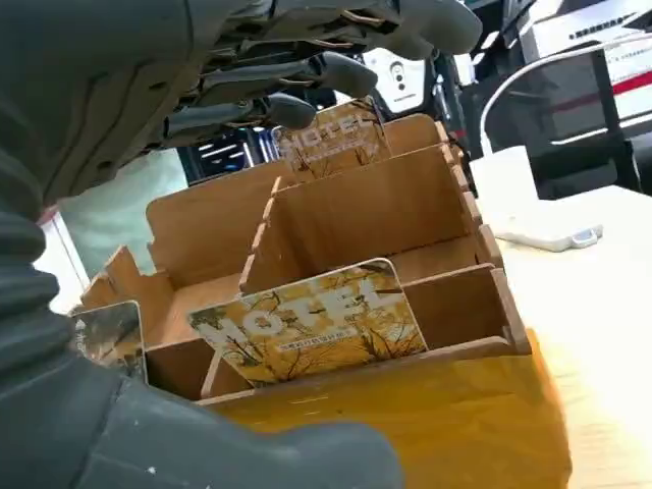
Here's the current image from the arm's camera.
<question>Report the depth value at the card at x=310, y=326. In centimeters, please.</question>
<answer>I'd say 11.1 centimeters.</answer>
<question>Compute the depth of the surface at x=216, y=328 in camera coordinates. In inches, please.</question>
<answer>Its depth is about 4.4 inches.</answer>
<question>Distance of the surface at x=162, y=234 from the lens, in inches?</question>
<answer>The surface at x=162, y=234 sits about 11.3 inches away.</answer>
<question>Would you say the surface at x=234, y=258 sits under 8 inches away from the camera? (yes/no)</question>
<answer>No.</answer>
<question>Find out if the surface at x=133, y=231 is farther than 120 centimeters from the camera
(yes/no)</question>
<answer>No.</answer>
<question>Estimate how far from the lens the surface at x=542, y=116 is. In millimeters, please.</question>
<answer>I'd say 1322 millimeters.</answer>
